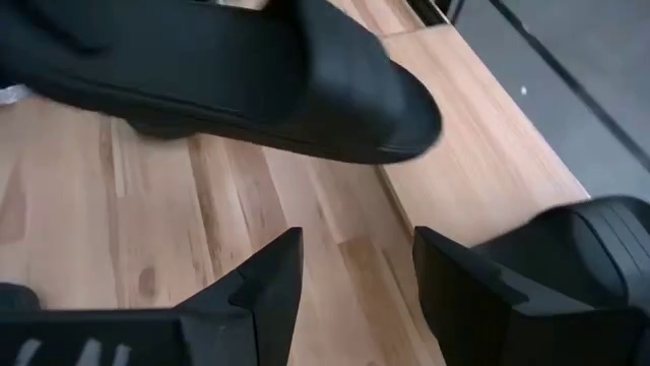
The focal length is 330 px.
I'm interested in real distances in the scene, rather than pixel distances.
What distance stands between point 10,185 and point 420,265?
48.3cm

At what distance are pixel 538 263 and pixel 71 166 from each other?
510 mm

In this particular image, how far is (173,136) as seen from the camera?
0.409 m

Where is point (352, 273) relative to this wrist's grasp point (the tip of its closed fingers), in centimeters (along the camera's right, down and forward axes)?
(1.2, 7.6, 24.0)

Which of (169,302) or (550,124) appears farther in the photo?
(550,124)

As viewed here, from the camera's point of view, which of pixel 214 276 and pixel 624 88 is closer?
pixel 214 276

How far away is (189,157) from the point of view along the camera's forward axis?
40.5cm

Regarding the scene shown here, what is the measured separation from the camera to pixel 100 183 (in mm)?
382

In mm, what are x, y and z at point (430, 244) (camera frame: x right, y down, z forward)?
(27, 16, 90)

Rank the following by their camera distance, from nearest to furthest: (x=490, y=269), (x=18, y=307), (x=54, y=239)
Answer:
(x=490, y=269) < (x=18, y=307) < (x=54, y=239)

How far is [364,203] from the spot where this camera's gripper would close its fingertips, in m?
0.280

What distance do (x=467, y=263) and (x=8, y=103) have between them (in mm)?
574

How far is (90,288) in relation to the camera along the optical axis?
1.072 feet

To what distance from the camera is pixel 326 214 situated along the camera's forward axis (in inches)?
14.94

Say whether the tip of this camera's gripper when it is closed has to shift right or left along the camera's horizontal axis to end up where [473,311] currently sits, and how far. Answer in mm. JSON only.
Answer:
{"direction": "right", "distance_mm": 20}

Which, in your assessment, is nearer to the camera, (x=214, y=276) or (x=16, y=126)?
(x=214, y=276)

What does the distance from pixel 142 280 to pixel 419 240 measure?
33.1 cm

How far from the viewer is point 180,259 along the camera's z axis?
0.346 m

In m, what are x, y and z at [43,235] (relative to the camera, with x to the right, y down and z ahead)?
(-0.310, 0.054, 0.349)

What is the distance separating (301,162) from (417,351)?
243 mm

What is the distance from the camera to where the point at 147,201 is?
374 mm

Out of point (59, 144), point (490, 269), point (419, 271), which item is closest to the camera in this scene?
point (490, 269)

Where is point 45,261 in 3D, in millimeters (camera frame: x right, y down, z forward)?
(-296, 80, 336)

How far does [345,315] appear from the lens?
330 millimetres

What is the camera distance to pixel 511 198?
1.153 ft

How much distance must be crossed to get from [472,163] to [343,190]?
150 millimetres

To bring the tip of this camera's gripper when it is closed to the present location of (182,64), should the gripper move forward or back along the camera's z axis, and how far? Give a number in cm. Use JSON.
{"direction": "forward", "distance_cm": 4.9}
